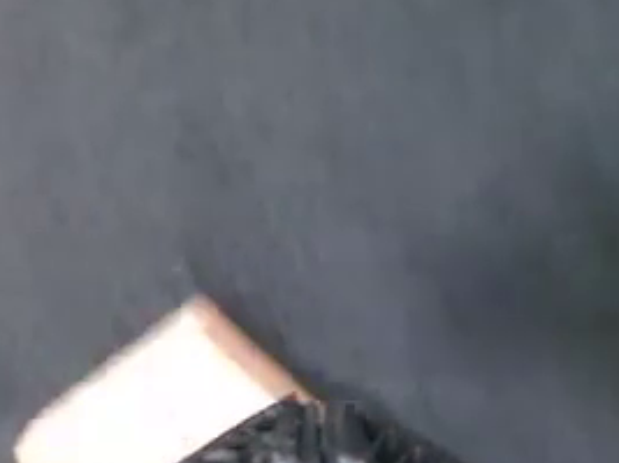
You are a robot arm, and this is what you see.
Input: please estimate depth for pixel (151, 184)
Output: 12.3 centimetres
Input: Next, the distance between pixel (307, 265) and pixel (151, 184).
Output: 2.0 centimetres
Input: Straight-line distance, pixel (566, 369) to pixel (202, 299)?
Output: 4.6 centimetres
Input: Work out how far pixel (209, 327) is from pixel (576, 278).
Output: 4.4 centimetres
